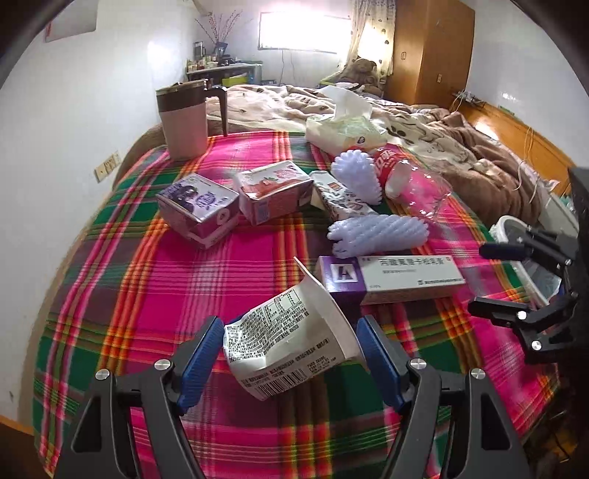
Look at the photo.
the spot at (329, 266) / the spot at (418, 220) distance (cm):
10
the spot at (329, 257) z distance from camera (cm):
17
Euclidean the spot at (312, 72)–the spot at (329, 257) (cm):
270
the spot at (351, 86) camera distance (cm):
176
